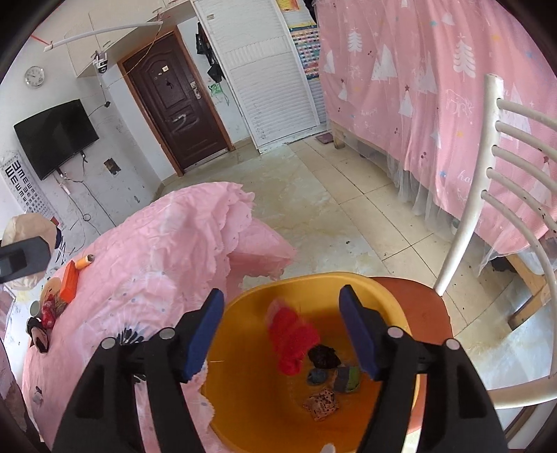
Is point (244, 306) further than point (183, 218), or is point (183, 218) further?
point (244, 306)

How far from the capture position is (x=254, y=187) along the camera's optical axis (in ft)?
5.82

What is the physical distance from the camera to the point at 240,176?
6.622 feet

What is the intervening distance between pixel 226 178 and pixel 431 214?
6.080ft

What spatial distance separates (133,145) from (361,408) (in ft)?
10.40

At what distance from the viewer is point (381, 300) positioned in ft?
0.67

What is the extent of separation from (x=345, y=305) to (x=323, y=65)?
1850 millimetres

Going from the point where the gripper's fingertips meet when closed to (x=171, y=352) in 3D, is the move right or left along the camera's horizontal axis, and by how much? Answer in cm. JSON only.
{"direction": "left", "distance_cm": 4.2}

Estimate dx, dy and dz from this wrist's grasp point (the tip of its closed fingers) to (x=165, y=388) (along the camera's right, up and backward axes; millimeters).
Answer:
(-36, -10, 83)

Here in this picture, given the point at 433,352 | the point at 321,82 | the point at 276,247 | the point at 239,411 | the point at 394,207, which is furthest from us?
the point at 321,82

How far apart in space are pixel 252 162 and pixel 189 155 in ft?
3.62

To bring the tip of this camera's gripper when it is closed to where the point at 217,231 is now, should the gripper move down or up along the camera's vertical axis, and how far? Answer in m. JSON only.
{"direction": "up", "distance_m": 0.044}

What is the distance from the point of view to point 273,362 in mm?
344

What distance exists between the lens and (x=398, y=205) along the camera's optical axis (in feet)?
3.68

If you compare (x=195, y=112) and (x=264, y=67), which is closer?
(x=264, y=67)

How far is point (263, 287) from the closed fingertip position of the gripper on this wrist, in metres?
0.13

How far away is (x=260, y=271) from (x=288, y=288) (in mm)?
127

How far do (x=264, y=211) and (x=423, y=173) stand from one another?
104.4 cm

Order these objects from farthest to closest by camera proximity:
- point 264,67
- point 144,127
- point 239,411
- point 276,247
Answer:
point 144,127 → point 264,67 → point 276,247 → point 239,411

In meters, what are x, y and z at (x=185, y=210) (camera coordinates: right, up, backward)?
(-0.116, 0.034, -0.243)

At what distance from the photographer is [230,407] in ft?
0.69

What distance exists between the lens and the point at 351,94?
3.816 feet

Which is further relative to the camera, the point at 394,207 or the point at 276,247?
the point at 394,207

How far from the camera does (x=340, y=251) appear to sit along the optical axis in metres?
1.06

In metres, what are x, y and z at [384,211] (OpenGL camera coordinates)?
(0.612, 0.153, -1.130)

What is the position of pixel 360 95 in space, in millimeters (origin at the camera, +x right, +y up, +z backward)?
(521, 917, -1086)

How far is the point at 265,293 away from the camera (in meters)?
0.26
